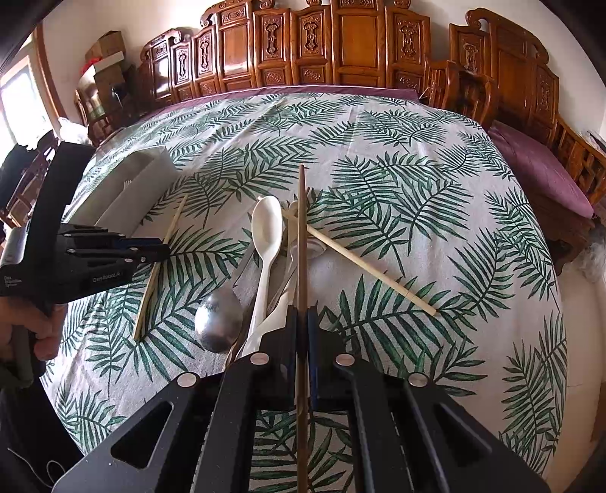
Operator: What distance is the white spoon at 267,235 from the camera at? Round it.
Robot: About 21 centimeters.
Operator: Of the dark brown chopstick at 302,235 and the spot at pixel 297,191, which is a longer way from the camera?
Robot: The spot at pixel 297,191.
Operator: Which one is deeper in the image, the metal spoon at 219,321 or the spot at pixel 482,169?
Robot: The spot at pixel 482,169.
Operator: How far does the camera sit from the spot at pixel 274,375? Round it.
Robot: About 7 centimeters.
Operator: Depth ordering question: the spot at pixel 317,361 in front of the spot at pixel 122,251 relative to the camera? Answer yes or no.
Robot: Yes.
